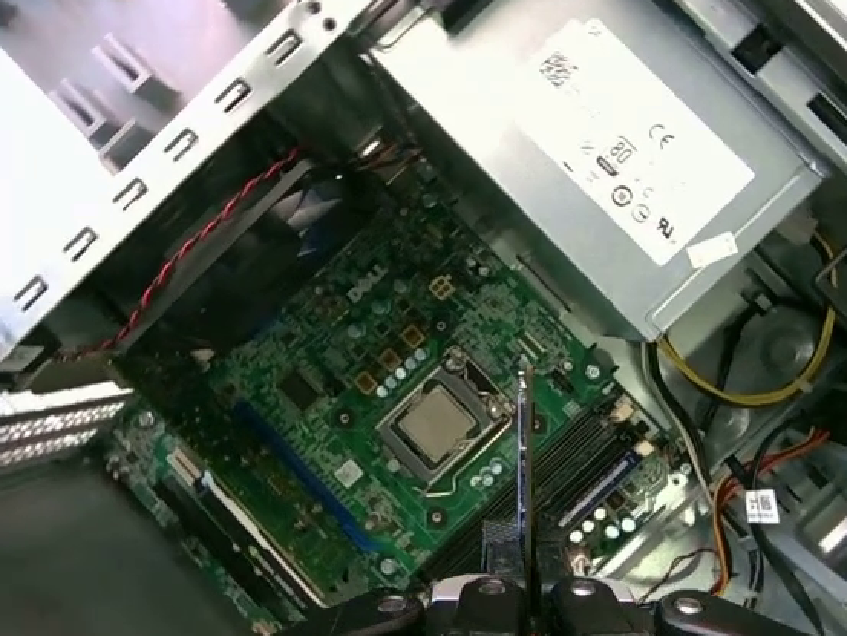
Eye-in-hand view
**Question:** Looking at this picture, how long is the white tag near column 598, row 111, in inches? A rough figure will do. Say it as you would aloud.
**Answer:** Three inches

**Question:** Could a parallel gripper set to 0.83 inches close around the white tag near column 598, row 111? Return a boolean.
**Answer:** False

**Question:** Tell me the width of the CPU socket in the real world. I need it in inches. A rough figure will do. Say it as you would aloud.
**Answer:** Two inches

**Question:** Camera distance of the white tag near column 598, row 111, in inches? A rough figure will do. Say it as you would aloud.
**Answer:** Eight inches

